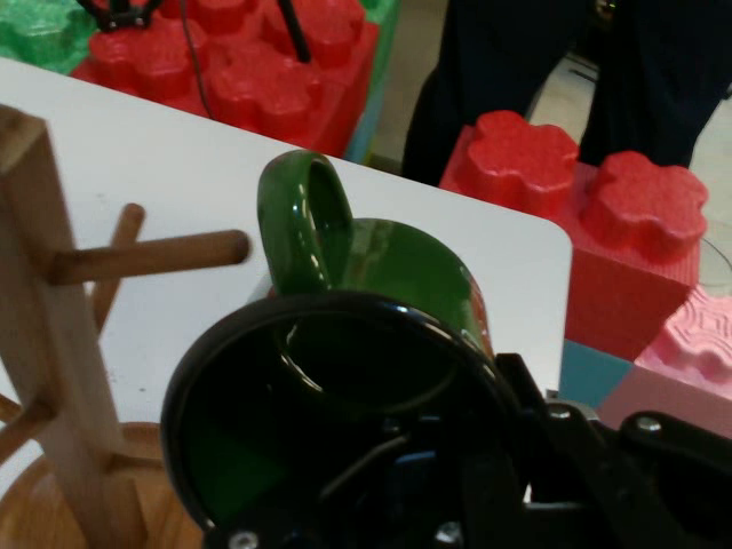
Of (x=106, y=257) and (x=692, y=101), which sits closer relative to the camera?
(x=106, y=257)

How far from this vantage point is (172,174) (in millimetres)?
616

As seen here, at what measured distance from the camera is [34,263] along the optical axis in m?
0.20

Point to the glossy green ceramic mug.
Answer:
[376,297]

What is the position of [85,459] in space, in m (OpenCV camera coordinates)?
(-0.116, 0.077, 0.289)

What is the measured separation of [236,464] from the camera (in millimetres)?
181

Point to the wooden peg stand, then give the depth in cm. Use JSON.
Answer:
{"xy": [57, 344], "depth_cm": 22.9}

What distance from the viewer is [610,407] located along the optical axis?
95.0 cm

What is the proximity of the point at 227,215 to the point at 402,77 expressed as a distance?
4.049ft

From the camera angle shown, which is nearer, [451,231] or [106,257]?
[106,257]

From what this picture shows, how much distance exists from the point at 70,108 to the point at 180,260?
536mm

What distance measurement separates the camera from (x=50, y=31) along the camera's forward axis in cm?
83.8

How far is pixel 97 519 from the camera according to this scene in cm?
34.2

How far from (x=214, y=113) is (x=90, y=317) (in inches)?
23.93

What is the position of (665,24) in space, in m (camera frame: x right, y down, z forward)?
(0.354, -0.296, 0.829)

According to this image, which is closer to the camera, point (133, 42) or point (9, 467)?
point (9, 467)

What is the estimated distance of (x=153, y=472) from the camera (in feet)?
1.02

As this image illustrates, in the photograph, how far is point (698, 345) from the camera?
0.85 m

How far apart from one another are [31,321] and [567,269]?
1.591 ft
